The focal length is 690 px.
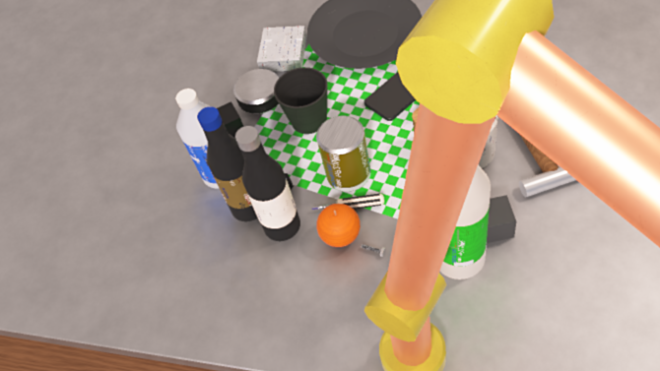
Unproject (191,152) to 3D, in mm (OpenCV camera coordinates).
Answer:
(-217, -53, 1088)

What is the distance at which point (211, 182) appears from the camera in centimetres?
115.0

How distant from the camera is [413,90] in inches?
16.52

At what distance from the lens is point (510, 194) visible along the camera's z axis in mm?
1072

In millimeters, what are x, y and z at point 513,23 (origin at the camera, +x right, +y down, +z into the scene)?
(102, -90, 381)

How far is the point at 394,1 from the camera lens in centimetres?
133.9

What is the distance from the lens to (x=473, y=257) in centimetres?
95.6

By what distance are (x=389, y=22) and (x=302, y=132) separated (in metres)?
0.303

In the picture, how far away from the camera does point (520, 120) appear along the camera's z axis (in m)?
0.392

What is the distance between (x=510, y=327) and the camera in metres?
0.952

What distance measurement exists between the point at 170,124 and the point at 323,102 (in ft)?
0.990

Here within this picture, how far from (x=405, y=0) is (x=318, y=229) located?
540 mm

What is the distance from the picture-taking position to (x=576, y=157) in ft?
1.258

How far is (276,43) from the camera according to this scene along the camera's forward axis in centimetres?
129.8

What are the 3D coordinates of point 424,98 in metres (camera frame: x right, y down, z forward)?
(0.057, -0.053, 0.420)

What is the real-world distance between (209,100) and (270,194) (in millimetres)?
371

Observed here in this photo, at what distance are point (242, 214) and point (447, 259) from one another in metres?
0.335
